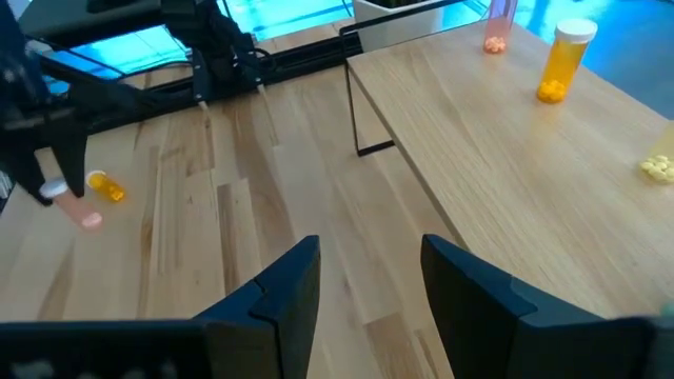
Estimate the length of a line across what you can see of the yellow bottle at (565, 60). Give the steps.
True size ≈ 2.5 cm
Opposite edges: (550, 53), (578, 66)
Apparent size = √((578 − 550)² + (66 − 53)²) = 31 px
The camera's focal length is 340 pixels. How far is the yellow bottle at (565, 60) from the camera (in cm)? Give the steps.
Distance = focal length × true size ÷ apparent size = 340 × 2.5 ÷ 31 = 27.4 cm
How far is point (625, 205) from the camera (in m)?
0.22
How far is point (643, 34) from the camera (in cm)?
210.8
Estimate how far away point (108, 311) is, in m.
0.38
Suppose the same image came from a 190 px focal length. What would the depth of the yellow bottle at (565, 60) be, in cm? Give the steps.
Distance = focal length × true size ÷ apparent size = 190 × 2.5 ÷ 31 = 15.3 cm
